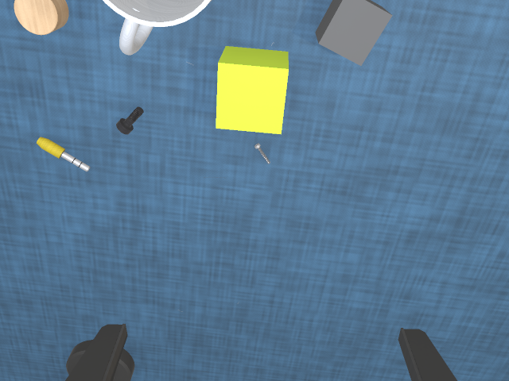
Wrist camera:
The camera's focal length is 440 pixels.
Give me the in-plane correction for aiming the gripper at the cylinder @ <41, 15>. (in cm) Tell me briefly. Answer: 18.3 cm left and 4.2 cm up in the gripper's frame.
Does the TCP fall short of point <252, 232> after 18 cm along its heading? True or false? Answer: True.
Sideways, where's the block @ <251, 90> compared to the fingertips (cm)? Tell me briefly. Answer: Just about 0.9 cm left.
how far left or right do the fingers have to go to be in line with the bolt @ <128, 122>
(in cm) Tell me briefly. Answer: 12.8 cm left or so.
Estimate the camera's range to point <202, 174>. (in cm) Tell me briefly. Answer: About 46.1 cm from the camera.
